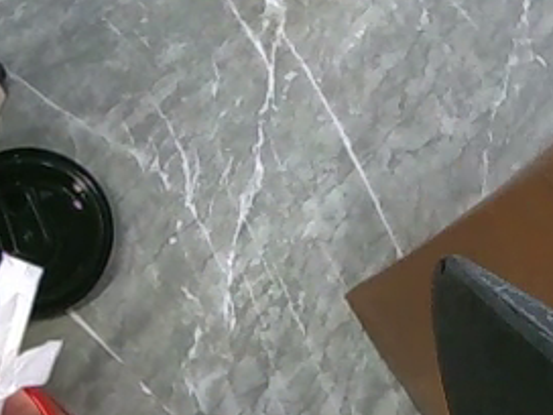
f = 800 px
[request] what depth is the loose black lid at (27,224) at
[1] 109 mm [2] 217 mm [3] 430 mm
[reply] [3]
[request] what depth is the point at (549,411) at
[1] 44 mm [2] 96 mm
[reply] [2]
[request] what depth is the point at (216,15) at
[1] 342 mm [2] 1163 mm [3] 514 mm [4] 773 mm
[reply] [3]
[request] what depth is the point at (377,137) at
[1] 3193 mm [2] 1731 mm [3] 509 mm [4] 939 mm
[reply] [3]
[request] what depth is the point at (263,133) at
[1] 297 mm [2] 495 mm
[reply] [2]
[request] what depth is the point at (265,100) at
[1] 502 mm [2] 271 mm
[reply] [1]
